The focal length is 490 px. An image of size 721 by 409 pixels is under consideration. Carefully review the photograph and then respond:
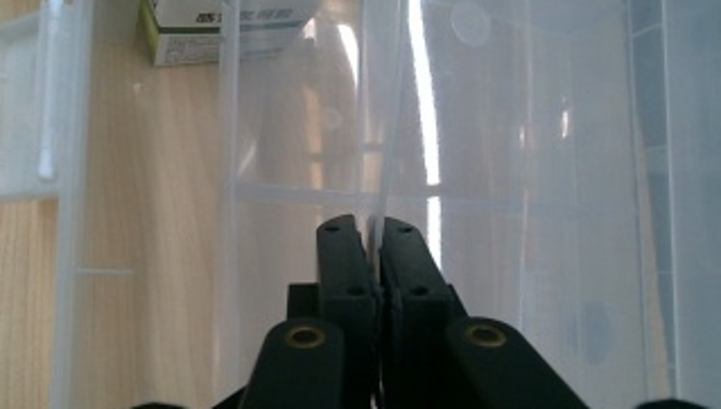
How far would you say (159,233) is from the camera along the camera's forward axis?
0.254 m

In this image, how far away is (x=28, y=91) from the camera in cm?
17.4

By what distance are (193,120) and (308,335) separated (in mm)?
225

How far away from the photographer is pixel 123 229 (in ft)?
0.804

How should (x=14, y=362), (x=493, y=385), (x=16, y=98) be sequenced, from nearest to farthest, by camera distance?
(x=493, y=385) < (x=16, y=98) < (x=14, y=362)

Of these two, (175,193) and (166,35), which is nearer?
(166,35)

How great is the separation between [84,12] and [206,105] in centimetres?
11.3

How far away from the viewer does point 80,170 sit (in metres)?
0.157

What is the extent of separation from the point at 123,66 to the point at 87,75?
0.331ft

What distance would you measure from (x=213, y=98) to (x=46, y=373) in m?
0.166

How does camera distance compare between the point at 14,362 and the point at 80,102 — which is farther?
the point at 14,362

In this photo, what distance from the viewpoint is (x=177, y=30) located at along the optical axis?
0.231m

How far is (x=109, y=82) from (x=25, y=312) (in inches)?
4.84

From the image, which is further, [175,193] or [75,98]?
[175,193]

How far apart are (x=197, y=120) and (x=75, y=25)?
0.113 m

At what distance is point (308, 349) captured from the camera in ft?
0.220

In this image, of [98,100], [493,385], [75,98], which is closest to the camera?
[493,385]

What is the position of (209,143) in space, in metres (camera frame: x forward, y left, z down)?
(0.271, 0.085, -0.034)

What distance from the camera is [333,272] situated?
8.6cm

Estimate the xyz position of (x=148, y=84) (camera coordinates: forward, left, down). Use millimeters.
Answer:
(259, 115, -65)

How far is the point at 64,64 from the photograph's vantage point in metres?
0.154

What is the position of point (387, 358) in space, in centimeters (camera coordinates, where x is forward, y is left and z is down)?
(8.0, -0.4, 2.5)

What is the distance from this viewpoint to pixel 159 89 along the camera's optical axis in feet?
0.858
